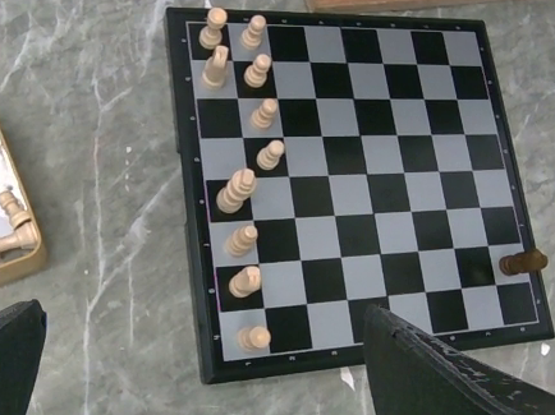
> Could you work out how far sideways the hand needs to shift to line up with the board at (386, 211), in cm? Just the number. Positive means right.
12.8
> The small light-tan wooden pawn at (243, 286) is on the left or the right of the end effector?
right
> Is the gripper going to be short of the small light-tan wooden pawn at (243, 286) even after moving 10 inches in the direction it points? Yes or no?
no
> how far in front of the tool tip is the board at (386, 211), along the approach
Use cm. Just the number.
21.2
